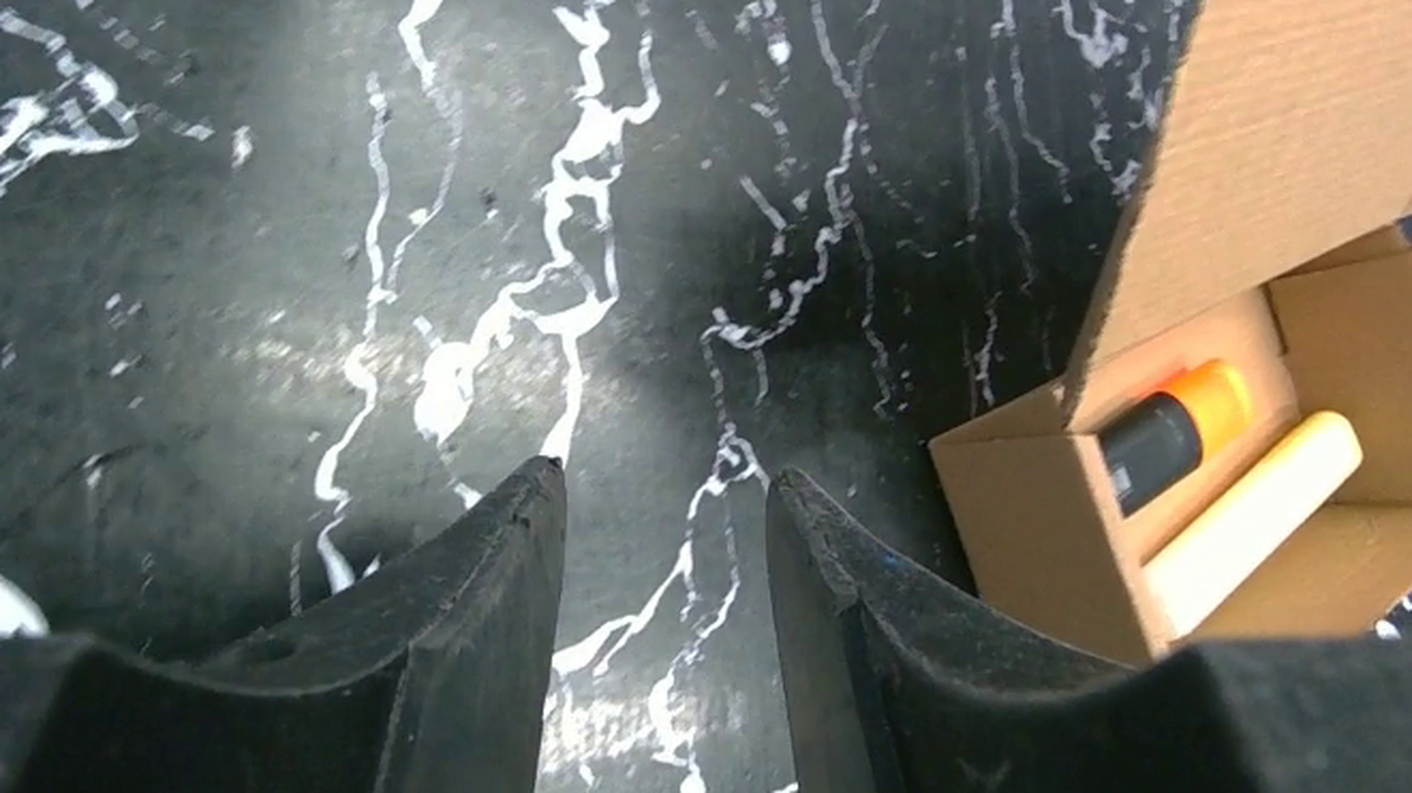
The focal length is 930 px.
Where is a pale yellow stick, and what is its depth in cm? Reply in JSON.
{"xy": [1231, 537], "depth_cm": 29.2}
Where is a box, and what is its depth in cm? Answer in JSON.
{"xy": [1389, 71], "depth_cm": 22.6}
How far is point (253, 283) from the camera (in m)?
0.183
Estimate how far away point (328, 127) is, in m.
0.194
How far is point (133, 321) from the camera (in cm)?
17.3
